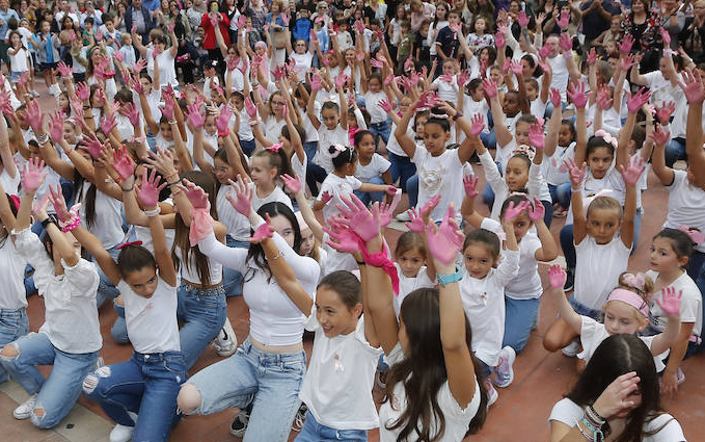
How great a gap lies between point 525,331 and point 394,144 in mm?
2958

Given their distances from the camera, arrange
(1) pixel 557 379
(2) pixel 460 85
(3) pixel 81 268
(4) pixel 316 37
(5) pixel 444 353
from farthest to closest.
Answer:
(4) pixel 316 37, (2) pixel 460 85, (1) pixel 557 379, (3) pixel 81 268, (5) pixel 444 353

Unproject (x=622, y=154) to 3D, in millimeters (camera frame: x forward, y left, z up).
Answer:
(5134, -1824, 453)

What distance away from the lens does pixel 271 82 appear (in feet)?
32.0

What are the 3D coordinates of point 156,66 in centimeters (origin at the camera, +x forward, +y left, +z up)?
(1057, 300, 235)

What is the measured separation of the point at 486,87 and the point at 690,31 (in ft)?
20.1

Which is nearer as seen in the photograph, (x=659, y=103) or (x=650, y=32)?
(x=659, y=103)

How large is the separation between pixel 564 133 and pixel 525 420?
10.6ft

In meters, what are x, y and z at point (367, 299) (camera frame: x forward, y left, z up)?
(2.97, -0.05, -0.32)

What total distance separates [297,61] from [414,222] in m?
7.79

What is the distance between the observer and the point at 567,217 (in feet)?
22.6

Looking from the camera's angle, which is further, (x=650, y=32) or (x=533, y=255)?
(x=650, y=32)

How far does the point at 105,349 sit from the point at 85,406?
0.65 meters

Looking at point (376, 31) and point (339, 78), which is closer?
point (339, 78)

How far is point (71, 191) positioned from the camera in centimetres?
620

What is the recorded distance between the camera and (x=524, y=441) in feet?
12.8

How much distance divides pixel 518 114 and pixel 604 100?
3.05 feet

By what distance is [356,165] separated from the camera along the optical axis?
6489mm

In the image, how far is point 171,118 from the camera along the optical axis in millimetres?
6878

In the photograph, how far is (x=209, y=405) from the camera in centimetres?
379

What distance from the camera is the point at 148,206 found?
153 inches

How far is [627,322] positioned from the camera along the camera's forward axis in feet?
11.5

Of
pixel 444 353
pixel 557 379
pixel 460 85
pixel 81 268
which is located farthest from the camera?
pixel 460 85
